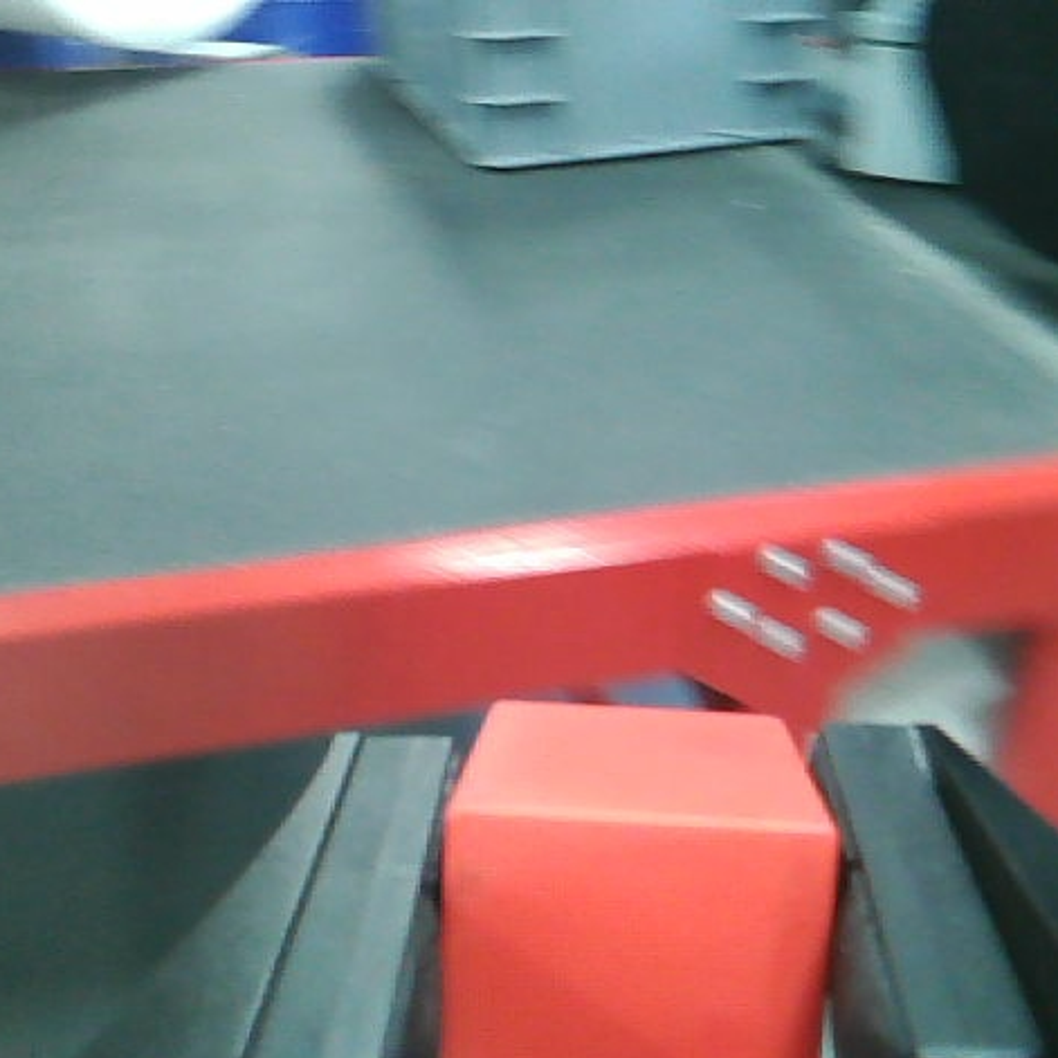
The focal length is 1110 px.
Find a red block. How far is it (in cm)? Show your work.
Pixel: (639, 859)
Edges: (445, 890), (834, 890)
Span in pixels = 834 - 445 = 389 px
Physical span ≈ 3.2 cm
Distance from the camera = focal length * physical span / span in pixels = 1110 * 3.2 / 389 = 9.1 cm
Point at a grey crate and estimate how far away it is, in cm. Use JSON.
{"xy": [524, 84], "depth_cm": 107.5}
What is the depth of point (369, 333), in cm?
82.5
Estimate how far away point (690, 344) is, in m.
0.819
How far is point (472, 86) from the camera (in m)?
1.064
